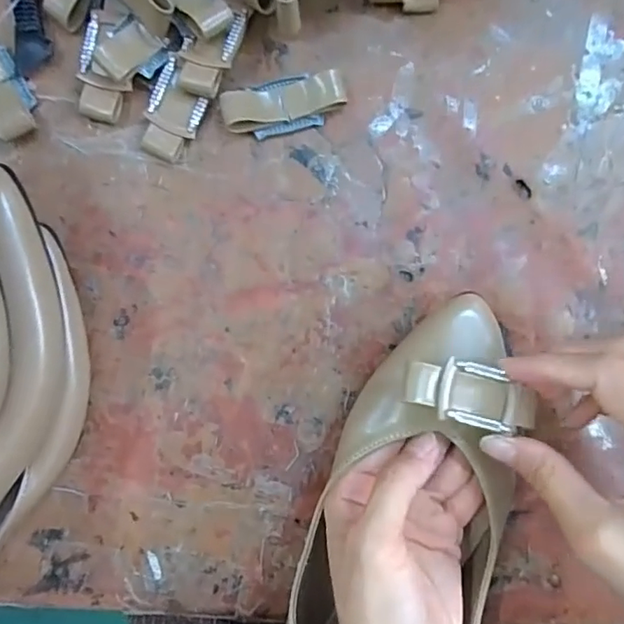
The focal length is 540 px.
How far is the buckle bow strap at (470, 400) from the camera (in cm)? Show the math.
Edge pixels: (406, 377), (535, 409)
Real size ≈ 5.9 cm
Size in pixels = √((535 - 406)² + (409 - 377)²) = 133 px
Depth = focal length × real size / size in pixels = 540 × 5.9 / 133 = 24.0 cm
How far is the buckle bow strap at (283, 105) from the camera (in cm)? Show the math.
Edge pixels: (221, 115), (345, 88)
Real size ≈ 6.7 cm
Size in pixels = √((345 - 221)² + (115 - 88)²) = 127 px
Depth = focal length × real size / size in pixels = 540 × 6.7 / 127 = 28.5 cm
